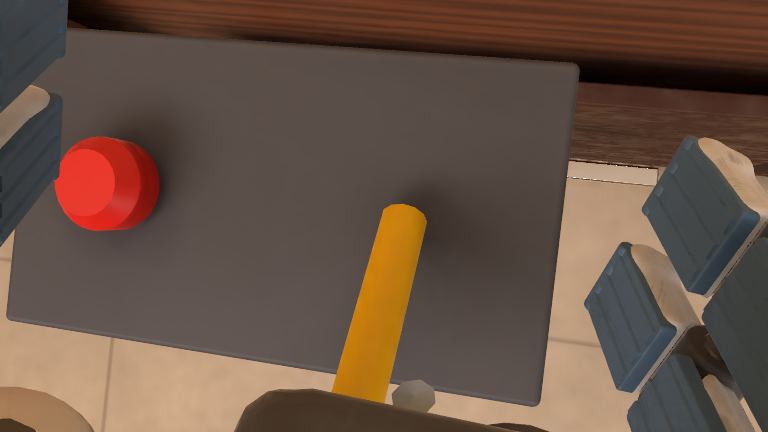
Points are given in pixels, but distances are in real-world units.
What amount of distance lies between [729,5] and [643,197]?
0.69 meters

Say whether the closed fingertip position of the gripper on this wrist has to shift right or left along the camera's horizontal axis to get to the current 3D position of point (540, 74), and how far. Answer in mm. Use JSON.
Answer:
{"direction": "right", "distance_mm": 44}

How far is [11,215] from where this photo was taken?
13.1cm

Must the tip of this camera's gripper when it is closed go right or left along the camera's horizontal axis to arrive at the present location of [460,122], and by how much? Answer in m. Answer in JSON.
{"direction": "right", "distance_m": 0.024}

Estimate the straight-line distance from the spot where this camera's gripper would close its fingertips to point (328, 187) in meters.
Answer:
0.05

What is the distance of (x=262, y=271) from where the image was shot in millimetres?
202

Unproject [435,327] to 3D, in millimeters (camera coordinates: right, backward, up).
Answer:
(14, -192, -30)

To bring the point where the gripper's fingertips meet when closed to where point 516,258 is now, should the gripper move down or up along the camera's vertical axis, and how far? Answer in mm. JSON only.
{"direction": "down", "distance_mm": 24}

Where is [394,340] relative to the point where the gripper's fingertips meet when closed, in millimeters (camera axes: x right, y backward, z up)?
(6, -14, -41)

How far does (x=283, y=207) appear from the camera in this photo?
0.20 meters

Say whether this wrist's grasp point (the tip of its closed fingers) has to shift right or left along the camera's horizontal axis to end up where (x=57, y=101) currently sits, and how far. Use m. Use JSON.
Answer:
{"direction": "left", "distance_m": 0.059}

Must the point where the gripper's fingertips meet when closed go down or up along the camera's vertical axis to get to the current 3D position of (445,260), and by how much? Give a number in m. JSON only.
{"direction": "down", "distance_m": 0.025}

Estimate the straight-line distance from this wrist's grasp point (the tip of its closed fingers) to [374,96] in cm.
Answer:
5.0

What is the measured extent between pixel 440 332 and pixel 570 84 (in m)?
0.07

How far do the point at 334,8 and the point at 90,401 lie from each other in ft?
3.29

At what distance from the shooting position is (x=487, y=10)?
49.1 centimetres

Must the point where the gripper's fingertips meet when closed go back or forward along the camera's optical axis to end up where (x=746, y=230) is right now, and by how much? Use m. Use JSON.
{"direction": "back", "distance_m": 0.024}

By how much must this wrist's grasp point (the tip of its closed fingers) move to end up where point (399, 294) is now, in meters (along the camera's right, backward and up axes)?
(0.007, -0.020, -0.031)

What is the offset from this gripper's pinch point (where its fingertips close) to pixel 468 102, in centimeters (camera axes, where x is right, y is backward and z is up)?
(2.6, -4.1, 1.7)

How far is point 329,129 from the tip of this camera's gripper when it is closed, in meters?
0.05
